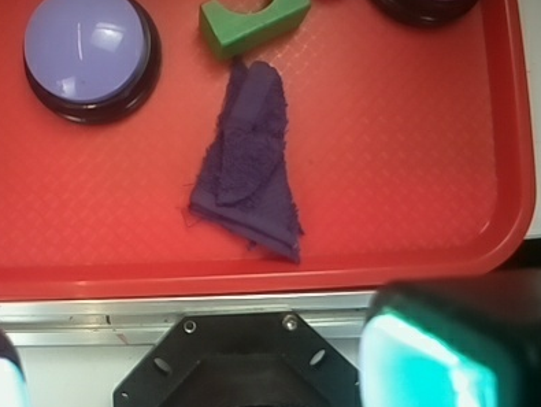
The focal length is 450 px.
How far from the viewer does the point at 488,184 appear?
324 mm

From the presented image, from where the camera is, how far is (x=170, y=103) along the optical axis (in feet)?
0.960

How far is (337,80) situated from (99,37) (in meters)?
0.156

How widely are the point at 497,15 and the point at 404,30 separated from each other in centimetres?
6.4

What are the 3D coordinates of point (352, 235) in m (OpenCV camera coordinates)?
(0.054, 0.021, 0.307)

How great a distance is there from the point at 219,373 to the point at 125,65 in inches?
7.29

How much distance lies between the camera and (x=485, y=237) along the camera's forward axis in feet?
1.044

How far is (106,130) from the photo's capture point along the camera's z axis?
287 mm

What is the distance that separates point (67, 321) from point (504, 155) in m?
0.311

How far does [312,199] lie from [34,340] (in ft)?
0.665

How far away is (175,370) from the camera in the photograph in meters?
0.268

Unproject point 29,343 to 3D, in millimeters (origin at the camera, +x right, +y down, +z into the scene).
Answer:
(-154, 91, 272)

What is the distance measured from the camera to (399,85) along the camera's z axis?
0.314 metres

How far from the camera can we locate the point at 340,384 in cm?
27.9

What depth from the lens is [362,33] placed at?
1.018 feet

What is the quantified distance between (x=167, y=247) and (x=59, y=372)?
0.351 ft

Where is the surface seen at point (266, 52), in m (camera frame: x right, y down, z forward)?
(-0.002, -0.100, 0.300)

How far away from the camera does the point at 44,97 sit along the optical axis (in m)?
0.264
